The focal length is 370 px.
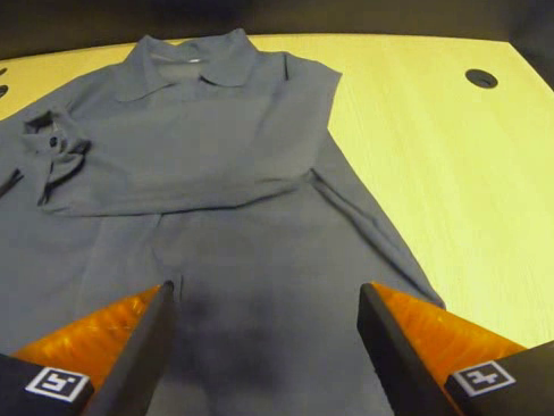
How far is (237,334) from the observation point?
274mm

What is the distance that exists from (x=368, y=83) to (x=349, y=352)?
1.289 feet

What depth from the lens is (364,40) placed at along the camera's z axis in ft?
1.80

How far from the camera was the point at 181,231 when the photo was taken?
33.3 centimetres

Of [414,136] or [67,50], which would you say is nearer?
[414,136]

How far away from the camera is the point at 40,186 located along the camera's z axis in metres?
0.34

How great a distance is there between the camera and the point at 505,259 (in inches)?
11.90

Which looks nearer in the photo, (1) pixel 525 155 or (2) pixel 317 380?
(2) pixel 317 380

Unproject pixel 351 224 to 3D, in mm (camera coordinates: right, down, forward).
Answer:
(69, 19, 336)

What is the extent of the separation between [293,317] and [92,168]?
0.28 m

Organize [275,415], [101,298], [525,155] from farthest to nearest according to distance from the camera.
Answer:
[525,155]
[101,298]
[275,415]

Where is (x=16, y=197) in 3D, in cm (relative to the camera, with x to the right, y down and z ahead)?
(-30.6, 0.2, 35.4)

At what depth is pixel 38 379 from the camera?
7.1 cm

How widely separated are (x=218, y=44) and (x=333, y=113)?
0.798ft

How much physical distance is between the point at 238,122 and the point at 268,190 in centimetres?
12.8

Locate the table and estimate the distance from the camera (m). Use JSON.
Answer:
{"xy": [527, 198], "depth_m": 0.341}

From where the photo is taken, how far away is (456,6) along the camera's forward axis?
0.47 meters

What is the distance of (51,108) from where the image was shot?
0.38 m
